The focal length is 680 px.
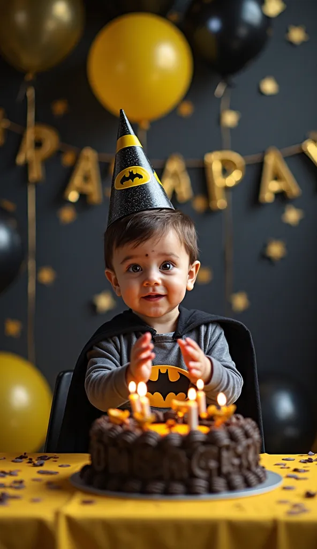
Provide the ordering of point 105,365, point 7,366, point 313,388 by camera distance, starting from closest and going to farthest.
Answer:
point 105,365 < point 7,366 < point 313,388

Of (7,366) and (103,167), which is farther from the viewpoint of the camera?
(103,167)

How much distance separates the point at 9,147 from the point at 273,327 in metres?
1.64

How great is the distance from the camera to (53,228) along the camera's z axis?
3500 mm

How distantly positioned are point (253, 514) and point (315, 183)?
277 centimetres

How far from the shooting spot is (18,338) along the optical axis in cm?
350

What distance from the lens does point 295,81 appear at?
350 centimetres

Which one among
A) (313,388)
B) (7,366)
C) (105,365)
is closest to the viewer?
(105,365)

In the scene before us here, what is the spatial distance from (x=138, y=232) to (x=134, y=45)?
160cm

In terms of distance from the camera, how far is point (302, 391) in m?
2.95

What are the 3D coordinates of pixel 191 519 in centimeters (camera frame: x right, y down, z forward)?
(4, 32, 89)

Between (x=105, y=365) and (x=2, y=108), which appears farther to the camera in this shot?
(x=2, y=108)

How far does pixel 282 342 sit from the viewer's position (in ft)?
11.4

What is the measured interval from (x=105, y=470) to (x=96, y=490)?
0.05 meters

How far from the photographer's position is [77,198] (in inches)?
138

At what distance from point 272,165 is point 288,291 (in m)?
0.64

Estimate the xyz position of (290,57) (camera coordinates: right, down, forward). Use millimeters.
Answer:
(680, -1115, 3512)

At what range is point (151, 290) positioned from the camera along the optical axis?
1.56 m

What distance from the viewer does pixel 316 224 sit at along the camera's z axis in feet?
11.4

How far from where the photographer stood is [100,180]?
3.50 metres

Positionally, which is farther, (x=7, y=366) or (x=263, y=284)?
(x=263, y=284)

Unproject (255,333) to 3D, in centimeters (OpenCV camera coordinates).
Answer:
(49, 30, 346)

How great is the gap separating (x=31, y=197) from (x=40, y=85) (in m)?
0.59
